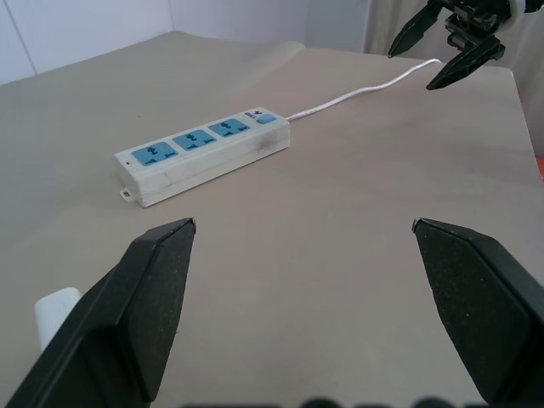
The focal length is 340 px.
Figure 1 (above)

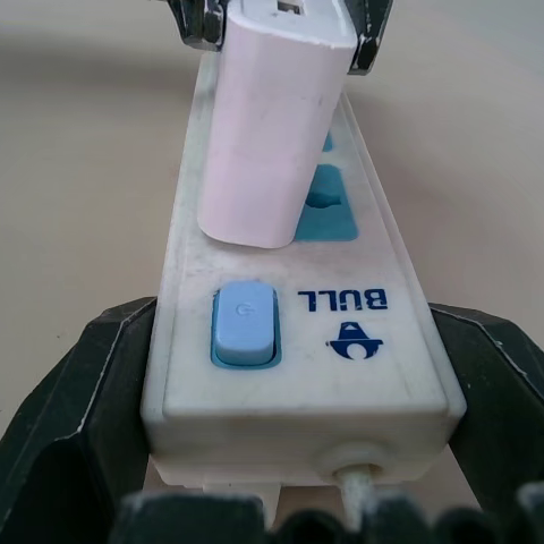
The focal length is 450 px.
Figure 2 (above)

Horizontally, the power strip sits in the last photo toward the right.
